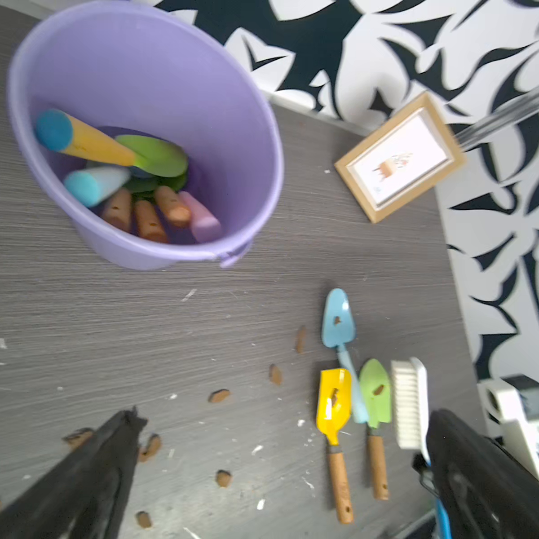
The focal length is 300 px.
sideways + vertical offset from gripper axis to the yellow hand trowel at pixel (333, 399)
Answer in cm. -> Right 8.6 centimeters and down 29.9 centimeters
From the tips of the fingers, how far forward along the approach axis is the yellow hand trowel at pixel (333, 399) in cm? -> 25.9 centimeters
